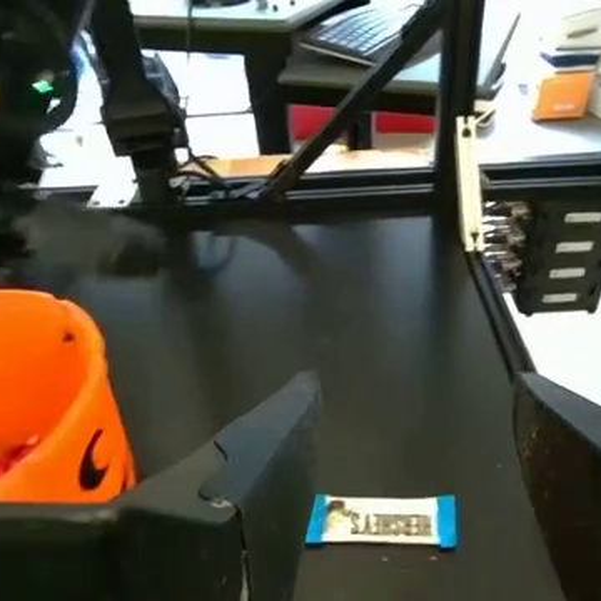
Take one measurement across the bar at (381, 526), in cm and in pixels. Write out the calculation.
Actual span ~ 2.8 cm
Edges: (381, 498), (381, 543)
Span in pixels = 543 - 498 = 45 px
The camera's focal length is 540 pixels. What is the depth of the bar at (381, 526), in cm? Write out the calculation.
Depth = focal length * actual span / span in pixels = 540 * 2.8 / 45 = 33.6 cm
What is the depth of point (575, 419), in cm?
8.0
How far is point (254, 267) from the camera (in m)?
0.581
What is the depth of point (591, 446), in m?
0.071
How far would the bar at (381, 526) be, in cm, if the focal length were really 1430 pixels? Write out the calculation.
Depth = focal length * actual span / span in pixels = 1430 * 2.8 / 45 = 89.0 cm
